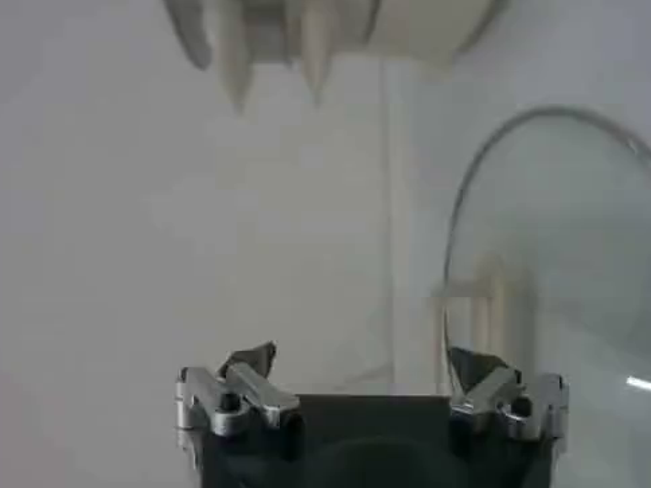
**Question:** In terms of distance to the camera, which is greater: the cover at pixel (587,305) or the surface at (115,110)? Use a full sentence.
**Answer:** As for the cover at pixel (587,305) and the surface at (115,110), the farther away is the surface at (115,110).

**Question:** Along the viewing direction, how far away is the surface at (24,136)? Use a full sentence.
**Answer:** The depth of the surface at (24,136) is 62.6 centimeters.

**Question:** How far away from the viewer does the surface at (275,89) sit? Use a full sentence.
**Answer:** The surface at (275,89) sits 64.1 centimeters from the camera.

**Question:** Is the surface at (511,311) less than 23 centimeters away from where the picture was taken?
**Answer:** nope

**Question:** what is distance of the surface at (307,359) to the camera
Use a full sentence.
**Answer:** Looking through the camera, the surface at (307,359) is about 68.9 centimeters away.

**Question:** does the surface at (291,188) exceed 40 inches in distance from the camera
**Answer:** nope

